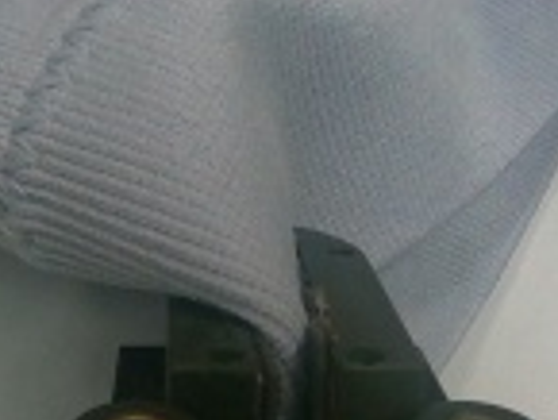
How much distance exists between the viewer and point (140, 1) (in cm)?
9.1

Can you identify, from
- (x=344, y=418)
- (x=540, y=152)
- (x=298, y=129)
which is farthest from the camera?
(x=540, y=152)

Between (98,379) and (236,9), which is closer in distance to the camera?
(236,9)

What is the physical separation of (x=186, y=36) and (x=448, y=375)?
2.67 inches

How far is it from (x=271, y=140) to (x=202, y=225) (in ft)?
0.058

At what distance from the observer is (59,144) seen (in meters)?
0.086

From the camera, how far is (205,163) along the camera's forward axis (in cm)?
8.9

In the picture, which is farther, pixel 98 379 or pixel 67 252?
pixel 98 379

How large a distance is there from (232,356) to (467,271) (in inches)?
2.29

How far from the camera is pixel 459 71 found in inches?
5.22

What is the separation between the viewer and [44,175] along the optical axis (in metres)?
0.086

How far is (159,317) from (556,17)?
8.4 cm

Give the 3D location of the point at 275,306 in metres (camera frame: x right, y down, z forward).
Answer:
(-0.001, 0.010, 0.090)

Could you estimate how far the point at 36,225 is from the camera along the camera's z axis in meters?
0.089

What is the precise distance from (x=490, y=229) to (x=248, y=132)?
5.5 cm

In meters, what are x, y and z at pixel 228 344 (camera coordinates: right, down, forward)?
(-0.005, 0.014, 0.084)

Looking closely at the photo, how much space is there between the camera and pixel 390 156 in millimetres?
127

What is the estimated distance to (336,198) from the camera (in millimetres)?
126

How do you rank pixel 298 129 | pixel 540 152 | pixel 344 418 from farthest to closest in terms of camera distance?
pixel 540 152 > pixel 298 129 > pixel 344 418

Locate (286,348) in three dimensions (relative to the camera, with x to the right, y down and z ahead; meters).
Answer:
(0.001, 0.015, 0.090)

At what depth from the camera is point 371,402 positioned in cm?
8.0

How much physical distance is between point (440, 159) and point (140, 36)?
2.26 inches

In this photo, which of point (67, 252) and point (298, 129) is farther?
point (298, 129)
